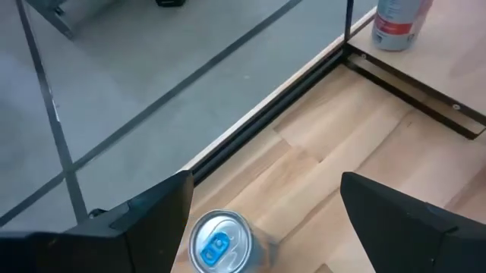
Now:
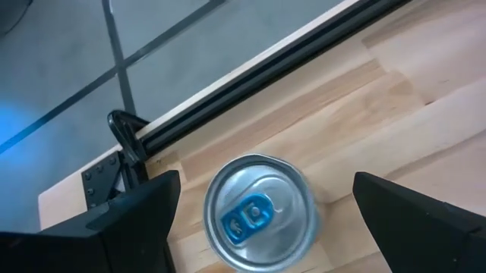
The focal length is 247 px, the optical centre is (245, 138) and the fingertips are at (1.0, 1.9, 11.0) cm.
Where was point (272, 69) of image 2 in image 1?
[219, 155]
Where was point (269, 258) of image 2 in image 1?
[230, 268]
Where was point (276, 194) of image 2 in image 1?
[229, 229]
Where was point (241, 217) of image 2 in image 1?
[211, 247]
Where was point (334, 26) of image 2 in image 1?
[254, 121]
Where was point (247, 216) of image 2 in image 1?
[215, 246]
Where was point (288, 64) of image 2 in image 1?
[229, 151]
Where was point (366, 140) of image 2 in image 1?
[289, 193]
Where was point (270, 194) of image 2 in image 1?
[226, 230]
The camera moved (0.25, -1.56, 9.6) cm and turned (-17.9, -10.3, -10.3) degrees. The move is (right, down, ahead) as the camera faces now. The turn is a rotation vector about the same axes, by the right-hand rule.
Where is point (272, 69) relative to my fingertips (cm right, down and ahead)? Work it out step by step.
Match in image 1: (219, 155)
Lens distortion: small
With the camera's turn undone = (219, 155) rotated by (17.9, 10.3, 10.3) degrees = (268, 76)
Shift in y = 76 - 69 = 7 px, too small to triangulate
Estimated depth: about 25.4 cm
Right of the camera: about 2.9 cm
Down from the camera: about -7.2 cm
From the fingertips = (right, down, depth) - fingertips = (2.9, -7.2, 25.4) - (1.0, 1.9, 11.0) = (1.9, -9.1, 14.4) cm
Between the fingers? no
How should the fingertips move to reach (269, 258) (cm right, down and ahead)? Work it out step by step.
Match in image 1: (230, 268)
Lens distortion: small
With the camera's turn undone = (230, 268) rotated by (17.9, 10.3, 10.3) degrees = (260, 181)
Shift in y = 181 - 258 = -77 px
Pixels from centre = 181 - 138 = 43 px
Depth = (focal length * move down - pixels from centre * move ahead) / shift = (247 * (-1.56) - 43 * 9.6) / (-77) = (-385.32 - 412.8) / (-77) = -798.12 / (-77) = 10.4 cm
Right of the camera = (x - centre x) * depth / focal length = (269 - 245) * 10.4 / 247 = 1.0 cm
Down from the camera = (y - centre y) * depth / focal length = (258 - 138) * 10.4 / 247 = 5.1 cm
From the fingertips = (right, down, depth) - fingertips = (1.0, 5.1, 10.4) - (1.0, 1.9, 11.0) = (0.0, 3.2, -0.6) cm
Between the fingers? no
